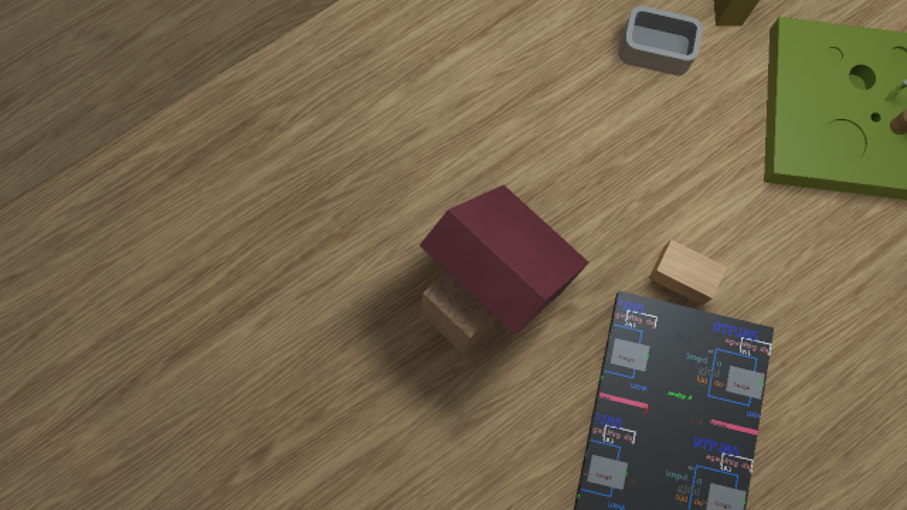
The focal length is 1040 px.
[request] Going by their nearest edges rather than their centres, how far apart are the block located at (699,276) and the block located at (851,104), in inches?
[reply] 5
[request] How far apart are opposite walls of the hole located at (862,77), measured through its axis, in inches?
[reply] 1
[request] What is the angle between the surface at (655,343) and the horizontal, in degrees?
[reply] 0
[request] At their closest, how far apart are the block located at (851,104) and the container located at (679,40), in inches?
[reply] 3
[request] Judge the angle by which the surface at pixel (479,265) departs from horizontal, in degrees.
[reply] 36
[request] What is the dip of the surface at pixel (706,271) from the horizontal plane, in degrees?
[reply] 0
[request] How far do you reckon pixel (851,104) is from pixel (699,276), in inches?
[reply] 10
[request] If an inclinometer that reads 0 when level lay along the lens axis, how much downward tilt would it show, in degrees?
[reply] 75
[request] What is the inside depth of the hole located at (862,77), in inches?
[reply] 1
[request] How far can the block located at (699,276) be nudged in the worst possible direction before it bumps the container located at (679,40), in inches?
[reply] 8
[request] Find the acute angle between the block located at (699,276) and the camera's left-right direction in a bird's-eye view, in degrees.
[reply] 27
